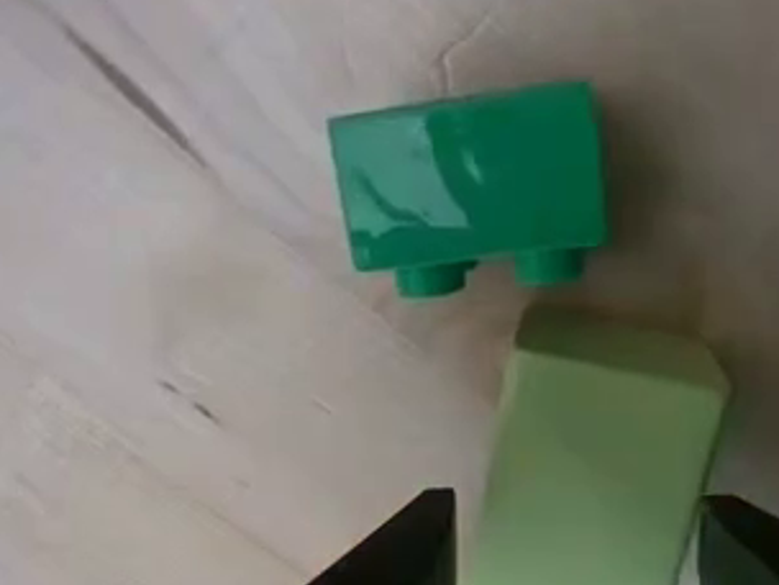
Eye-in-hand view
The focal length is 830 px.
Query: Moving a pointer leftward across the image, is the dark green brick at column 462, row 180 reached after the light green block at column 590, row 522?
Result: yes
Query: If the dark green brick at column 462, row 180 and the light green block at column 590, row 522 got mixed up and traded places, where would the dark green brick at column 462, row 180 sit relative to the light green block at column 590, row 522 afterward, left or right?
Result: right
